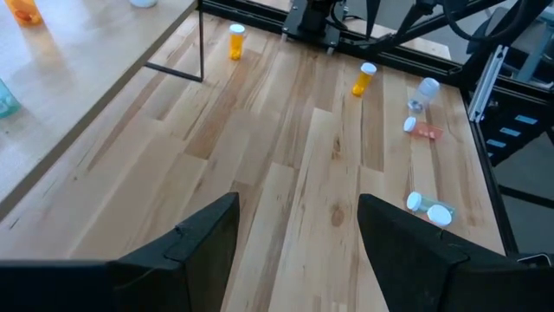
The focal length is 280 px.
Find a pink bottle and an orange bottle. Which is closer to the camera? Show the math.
Pink bottle: at (418, 128), depth: about 51.6 cm
Orange bottle: at (31, 20), depth: about 28.7 cm
Compare the depths: 28.7 < 51.6
Closer to the camera: orange bottle
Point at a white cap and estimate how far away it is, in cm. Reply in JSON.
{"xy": [439, 215], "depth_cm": 34.5}
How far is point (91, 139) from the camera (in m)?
0.390
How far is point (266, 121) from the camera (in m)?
0.467
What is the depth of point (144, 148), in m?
0.397
